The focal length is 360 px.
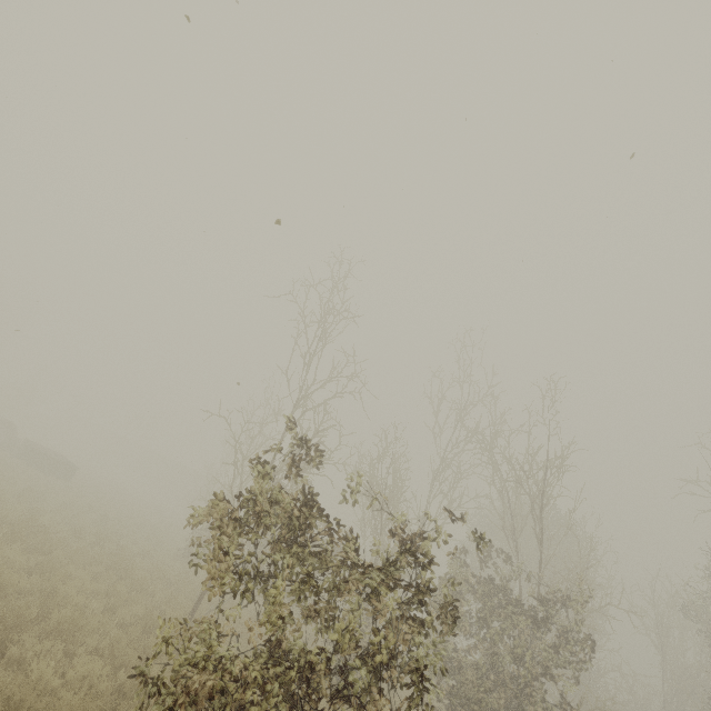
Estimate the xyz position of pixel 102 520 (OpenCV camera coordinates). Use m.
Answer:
(-12.81, 8.36, 18.02)

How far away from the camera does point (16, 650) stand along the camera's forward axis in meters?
6.05

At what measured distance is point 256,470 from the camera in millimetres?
4727

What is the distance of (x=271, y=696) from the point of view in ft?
12.9

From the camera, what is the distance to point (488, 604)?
433 inches

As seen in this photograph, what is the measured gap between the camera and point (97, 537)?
1403cm

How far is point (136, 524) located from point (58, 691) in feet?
61.5

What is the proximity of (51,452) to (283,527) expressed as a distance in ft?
108

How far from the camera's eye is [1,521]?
1134cm

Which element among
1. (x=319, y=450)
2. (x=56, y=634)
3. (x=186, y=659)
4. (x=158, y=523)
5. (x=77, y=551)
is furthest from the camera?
(x=158, y=523)

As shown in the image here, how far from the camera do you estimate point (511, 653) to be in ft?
33.9

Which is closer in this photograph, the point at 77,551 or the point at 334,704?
the point at 334,704

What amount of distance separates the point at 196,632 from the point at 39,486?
21.3 m

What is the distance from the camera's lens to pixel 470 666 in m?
10.3

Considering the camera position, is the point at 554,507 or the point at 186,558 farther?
the point at 554,507

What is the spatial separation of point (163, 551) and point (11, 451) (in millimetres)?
17358

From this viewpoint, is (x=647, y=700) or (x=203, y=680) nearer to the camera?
(x=203, y=680)

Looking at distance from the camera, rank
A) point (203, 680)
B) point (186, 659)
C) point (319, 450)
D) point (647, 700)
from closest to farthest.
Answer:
1. point (203, 680)
2. point (186, 659)
3. point (319, 450)
4. point (647, 700)
